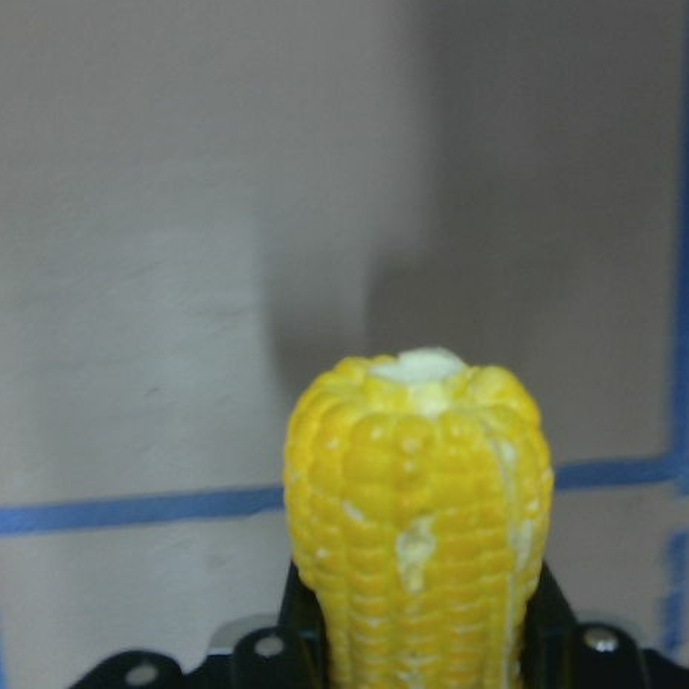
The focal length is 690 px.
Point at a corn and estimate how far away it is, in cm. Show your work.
Position in the image: (419, 475)
Opposite edges: (288, 519), (548, 519)
Size in the image = 548 − 288 = 260 px
True size ≈ 4.8 cm
Depth = focal length × true size ÷ size in the image = 690 × 4.8 ÷ 260 = 12.7 cm
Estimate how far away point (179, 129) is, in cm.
18.7
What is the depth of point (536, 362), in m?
0.21
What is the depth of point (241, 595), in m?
0.22
